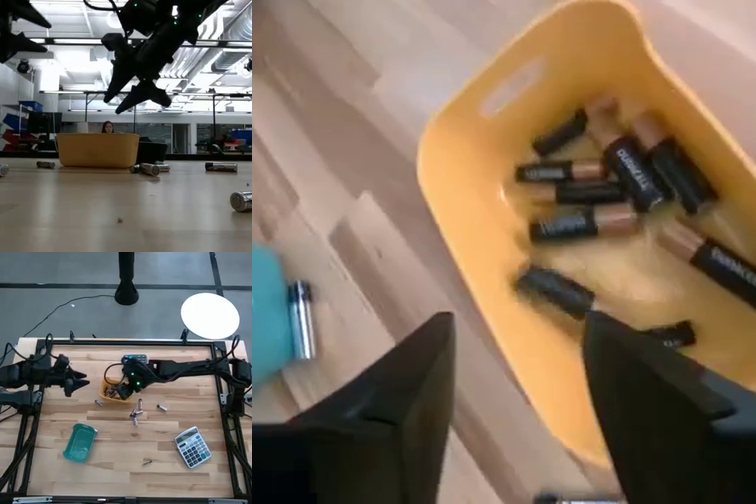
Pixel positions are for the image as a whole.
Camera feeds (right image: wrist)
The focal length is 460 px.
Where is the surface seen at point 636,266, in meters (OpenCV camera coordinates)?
(0.060, 0.007, 0.209)

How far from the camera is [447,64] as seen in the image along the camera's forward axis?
0.875ft

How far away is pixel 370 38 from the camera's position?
0.971 ft

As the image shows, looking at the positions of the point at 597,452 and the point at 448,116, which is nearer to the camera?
the point at 597,452

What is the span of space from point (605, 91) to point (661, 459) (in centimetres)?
18.1

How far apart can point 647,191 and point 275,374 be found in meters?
0.266

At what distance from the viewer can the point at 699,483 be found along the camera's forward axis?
6.1cm

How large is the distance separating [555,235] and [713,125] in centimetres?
8.1

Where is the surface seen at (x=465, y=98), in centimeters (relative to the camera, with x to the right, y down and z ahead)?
(-1.7, -6.5, 19.2)

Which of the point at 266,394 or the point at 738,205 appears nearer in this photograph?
the point at 738,205

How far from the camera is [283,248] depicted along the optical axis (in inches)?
12.22

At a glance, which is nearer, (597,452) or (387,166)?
(597,452)

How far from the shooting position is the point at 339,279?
11.21 inches

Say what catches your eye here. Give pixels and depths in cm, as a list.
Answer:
- yellow bin (641, 240): 20.9 cm

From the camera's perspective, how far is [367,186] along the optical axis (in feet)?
0.929

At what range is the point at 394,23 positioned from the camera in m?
0.288

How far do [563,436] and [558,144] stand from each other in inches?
5.33

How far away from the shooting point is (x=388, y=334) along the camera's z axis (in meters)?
0.264
